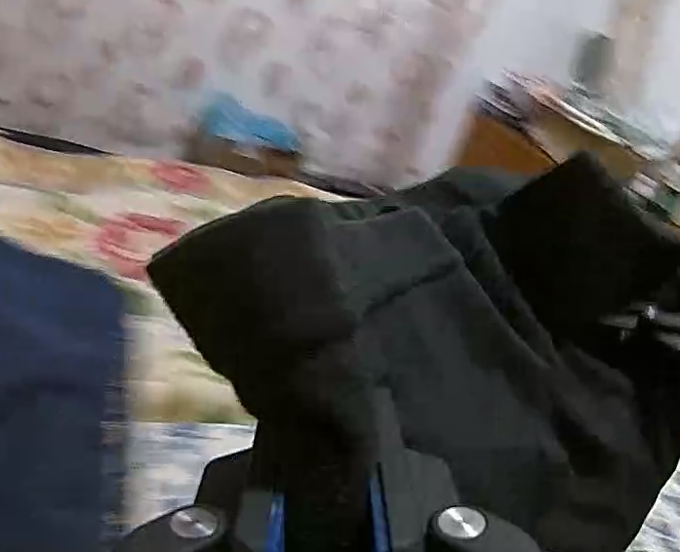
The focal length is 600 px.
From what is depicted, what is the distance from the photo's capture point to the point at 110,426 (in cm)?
25.0

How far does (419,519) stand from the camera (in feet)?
0.262

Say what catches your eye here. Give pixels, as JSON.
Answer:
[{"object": "black garment", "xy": [432, 327]}]

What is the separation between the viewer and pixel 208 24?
182.6 centimetres

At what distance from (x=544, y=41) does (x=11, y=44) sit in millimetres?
2029

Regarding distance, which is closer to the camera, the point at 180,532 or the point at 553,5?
the point at 180,532

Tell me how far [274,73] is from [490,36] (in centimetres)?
86.9

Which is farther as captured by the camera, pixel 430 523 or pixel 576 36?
pixel 576 36

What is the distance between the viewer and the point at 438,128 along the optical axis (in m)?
2.306

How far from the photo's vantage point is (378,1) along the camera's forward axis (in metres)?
1.942

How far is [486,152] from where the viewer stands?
2228 millimetres

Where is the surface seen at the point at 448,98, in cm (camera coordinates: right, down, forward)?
(42.7, -69.1, 225.4)

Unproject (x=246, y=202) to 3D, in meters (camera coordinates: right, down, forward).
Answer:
(-0.212, -0.167, 1.343)

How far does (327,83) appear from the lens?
2.056 m

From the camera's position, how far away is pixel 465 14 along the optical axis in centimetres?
205.0

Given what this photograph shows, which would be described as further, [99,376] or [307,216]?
[99,376]

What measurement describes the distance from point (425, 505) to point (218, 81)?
202.3 centimetres
